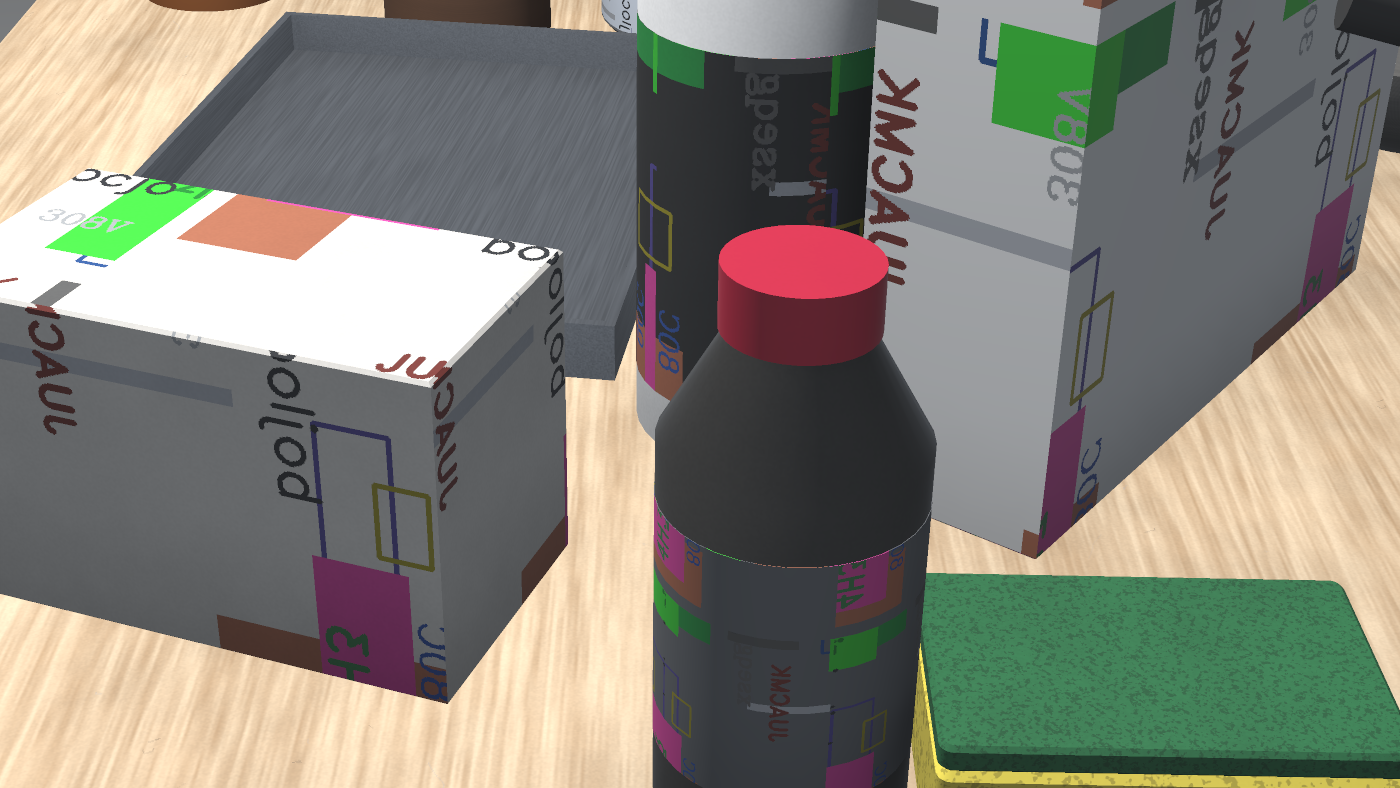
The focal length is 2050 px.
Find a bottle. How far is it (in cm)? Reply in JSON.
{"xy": [791, 530], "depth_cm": 35.9}
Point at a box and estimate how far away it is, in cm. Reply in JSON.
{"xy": [279, 426], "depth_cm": 41.8}
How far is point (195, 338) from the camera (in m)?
0.42
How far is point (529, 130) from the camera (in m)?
0.71
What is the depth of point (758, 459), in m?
0.36
